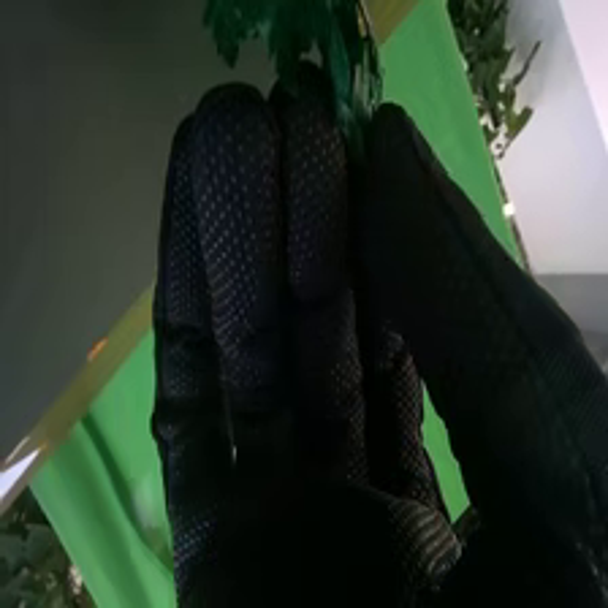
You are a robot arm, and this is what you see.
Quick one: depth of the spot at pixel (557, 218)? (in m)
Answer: About 2.56 m
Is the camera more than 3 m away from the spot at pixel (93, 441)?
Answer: No
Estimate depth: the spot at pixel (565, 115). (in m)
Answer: About 2.38 m
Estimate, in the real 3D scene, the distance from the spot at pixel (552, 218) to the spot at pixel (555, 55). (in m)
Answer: About 0.73 m
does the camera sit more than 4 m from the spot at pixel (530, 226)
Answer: No
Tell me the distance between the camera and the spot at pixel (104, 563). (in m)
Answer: About 1.29 m
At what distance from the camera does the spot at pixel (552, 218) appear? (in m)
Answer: About 2.59 m
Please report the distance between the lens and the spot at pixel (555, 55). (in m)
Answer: About 2.34 m
